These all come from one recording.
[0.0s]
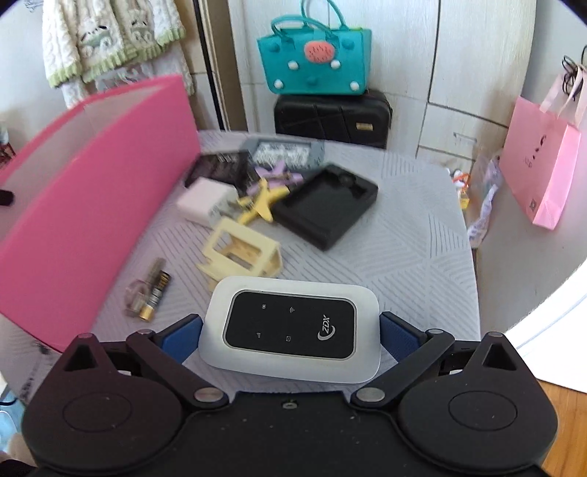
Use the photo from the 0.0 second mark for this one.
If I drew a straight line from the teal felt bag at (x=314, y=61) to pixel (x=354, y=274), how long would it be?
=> The actual distance between the teal felt bag at (x=314, y=61) and pixel (x=354, y=274) is close to 0.696 metres.
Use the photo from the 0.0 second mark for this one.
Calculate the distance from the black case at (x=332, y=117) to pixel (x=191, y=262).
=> The black case at (x=332, y=117) and pixel (x=191, y=262) are 0.686 metres apart.
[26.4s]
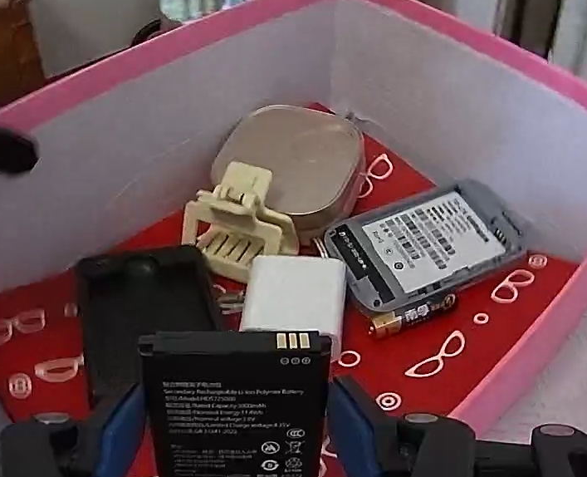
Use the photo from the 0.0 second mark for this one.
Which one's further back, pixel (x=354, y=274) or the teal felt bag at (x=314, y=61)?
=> Ranking pixel (x=354, y=274) and the teal felt bag at (x=314, y=61) by depth, the farther comes out as the teal felt bag at (x=314, y=61).
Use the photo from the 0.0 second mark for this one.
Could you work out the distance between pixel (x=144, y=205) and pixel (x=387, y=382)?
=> The 3D distance between pixel (x=144, y=205) and pixel (x=387, y=382) comes to 0.268 metres.
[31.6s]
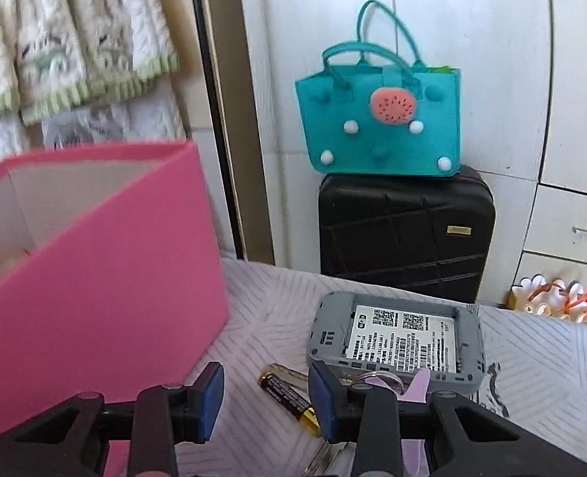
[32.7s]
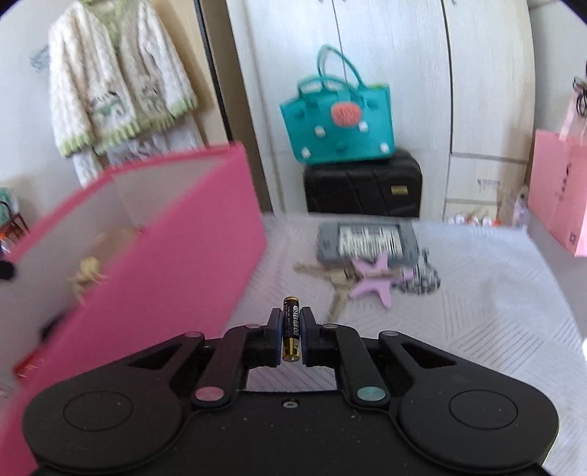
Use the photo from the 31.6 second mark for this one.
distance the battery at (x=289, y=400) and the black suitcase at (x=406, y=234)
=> Measured in 3D, the distance from the battery at (x=289, y=400) to the black suitcase at (x=406, y=234) is 0.602 metres.
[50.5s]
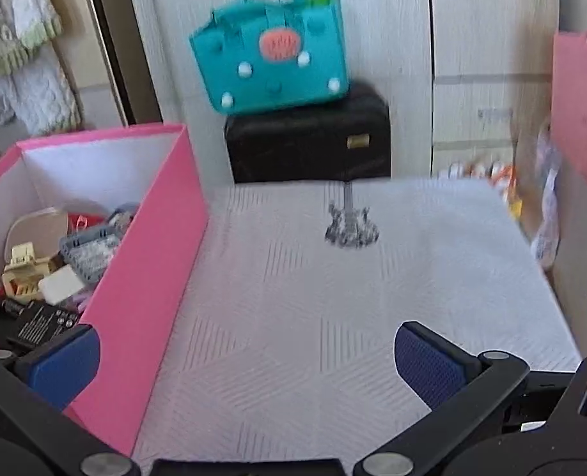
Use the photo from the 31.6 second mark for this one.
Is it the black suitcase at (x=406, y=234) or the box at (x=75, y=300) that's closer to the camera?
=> Of the black suitcase at (x=406, y=234) and the box at (x=75, y=300), the shallower in depth is the box.
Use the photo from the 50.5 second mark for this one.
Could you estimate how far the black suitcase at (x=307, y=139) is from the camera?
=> The black suitcase at (x=307, y=139) sits 0.989 metres from the camera.
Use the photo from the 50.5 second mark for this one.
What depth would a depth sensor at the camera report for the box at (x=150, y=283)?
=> The camera's distance to the box at (x=150, y=283) comes out to 0.334 metres.
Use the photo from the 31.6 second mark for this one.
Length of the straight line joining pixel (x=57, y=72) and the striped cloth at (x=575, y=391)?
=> The straight-line distance between pixel (x=57, y=72) and the striped cloth at (x=575, y=391) is 1.028 metres.
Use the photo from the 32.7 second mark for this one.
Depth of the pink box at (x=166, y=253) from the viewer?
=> The distance between the lens and the pink box at (x=166, y=253) is 0.142 metres.
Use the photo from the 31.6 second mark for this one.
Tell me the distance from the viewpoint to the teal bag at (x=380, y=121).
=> In camera coordinates, the teal bag at (x=380, y=121) has a depth of 0.654 metres.
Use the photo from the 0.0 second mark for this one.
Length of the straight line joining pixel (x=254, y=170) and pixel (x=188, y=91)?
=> The Euclidean distance from pixel (x=254, y=170) to pixel (x=188, y=91) measures 1.132 metres.
